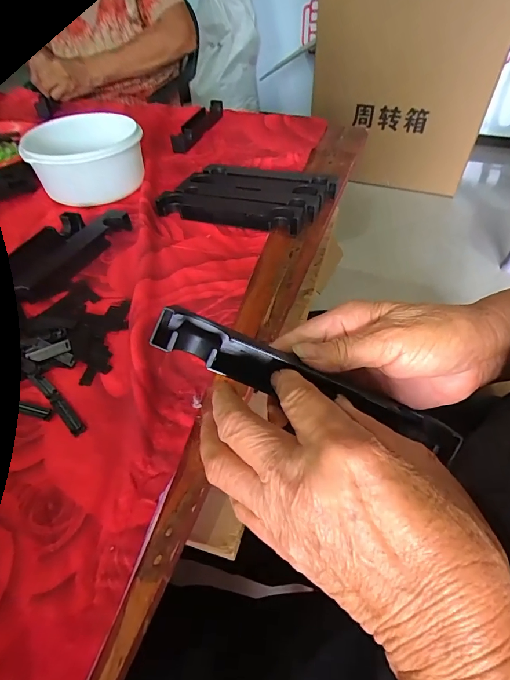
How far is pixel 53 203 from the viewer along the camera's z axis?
0.54m

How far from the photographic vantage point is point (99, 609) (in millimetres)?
223

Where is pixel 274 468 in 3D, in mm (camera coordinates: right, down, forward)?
(9, 56, 165)

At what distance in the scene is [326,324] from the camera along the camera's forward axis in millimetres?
246

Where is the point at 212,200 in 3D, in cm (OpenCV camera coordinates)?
(-5.5, -18.3, 49.7)

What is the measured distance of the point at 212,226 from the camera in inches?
19.47

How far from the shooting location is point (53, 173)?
1.667ft

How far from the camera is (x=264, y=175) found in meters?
0.53

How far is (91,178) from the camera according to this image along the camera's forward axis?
528mm

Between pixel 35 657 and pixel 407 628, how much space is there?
8.05 inches

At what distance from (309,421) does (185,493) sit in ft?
0.47

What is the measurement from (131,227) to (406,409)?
40.4cm

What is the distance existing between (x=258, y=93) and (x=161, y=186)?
1457mm

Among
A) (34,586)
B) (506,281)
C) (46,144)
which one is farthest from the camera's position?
(506,281)

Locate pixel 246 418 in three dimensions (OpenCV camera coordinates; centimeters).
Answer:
(-0.4, 3.7, 18.0)

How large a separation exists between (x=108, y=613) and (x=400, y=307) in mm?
250

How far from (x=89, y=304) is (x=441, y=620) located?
0.39 meters

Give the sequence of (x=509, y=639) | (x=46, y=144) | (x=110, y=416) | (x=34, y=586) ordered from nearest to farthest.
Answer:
(x=509, y=639)
(x=34, y=586)
(x=110, y=416)
(x=46, y=144)

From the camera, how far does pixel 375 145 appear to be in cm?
140.5

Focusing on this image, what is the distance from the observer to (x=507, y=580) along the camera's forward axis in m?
0.14

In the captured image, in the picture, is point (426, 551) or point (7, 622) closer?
point (426, 551)

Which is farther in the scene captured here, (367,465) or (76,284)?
(76,284)
